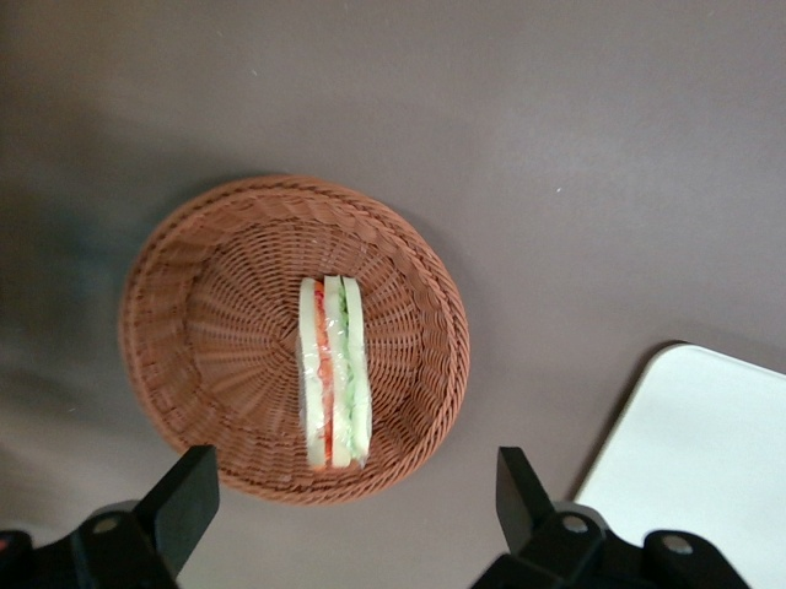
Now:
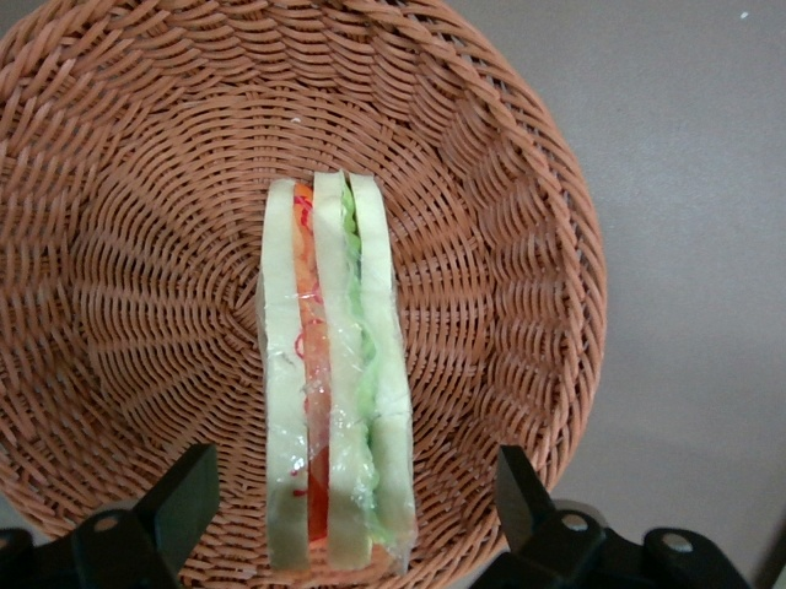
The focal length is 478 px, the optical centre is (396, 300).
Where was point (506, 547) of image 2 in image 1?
[421, 467]
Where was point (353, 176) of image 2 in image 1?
[344, 278]
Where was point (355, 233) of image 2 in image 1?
[345, 312]
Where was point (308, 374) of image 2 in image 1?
[324, 386]
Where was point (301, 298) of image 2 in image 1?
[319, 348]
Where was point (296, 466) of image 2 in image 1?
[319, 426]
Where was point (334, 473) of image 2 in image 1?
[335, 430]
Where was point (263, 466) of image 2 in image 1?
[294, 423]
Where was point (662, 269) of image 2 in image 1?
[517, 321]
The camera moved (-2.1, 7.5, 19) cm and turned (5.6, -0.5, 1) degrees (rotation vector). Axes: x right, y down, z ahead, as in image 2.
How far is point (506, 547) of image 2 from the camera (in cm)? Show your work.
In image 1: (421, 467)
Lens distortion: small
Without the rotation = (421, 467) rotated by (-5.6, 0.5, -1) degrees = (430, 521)
Parallax in x = 430 - 506 = -76 px
Pixels from centre = 430 - 396 = 34 px
Depth = (focal length · move right - pixels from centre · move ahead) / parallax = (478 · (-2.1) - 34 · 19) / (-76) = (-1003.8 - 646) / (-76) = -1649.8 / (-76) = 21.7 cm
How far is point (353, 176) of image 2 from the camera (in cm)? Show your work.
In image 1: (344, 278)
Lens distortion: small
Without the rotation = (344, 278) rotated by (-5.6, 0.5, -1) degrees = (348, 326)
Parallax in y = 326 - 176 = 150 px
Pixels from centre = 326 - 300 = 26 px
Depth = (focal length · move down - pixels from centre · move ahead) / parallax = (478 · 7.5 - 26 · 19) / 150 = (3585 - 494) / 150 = 3091 / 150 = 20.6 cm
